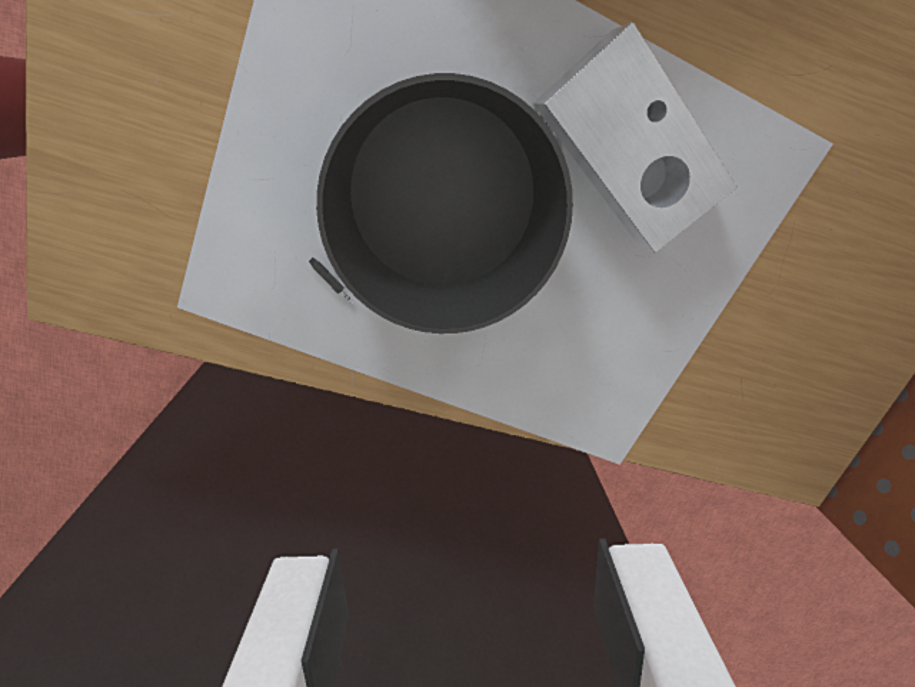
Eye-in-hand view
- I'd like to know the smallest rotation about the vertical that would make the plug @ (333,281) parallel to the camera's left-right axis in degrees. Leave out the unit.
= 51
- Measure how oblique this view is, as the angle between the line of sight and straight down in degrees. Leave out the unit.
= 24
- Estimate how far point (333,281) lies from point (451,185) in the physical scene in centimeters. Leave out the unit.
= 12
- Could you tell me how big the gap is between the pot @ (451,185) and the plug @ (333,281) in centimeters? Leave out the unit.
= 3
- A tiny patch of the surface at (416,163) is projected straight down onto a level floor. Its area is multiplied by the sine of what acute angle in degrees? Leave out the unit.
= 90
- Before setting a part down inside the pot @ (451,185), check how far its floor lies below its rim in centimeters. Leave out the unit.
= 8
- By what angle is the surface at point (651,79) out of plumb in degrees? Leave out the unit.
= 90
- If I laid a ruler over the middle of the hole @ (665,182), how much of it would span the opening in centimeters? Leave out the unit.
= 4
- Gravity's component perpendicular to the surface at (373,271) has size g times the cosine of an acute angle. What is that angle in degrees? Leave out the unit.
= 83
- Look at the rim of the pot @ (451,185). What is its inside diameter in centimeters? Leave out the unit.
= 16
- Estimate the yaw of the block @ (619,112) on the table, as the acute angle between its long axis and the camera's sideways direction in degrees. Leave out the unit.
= 48
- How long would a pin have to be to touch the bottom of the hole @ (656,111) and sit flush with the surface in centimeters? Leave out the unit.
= 3
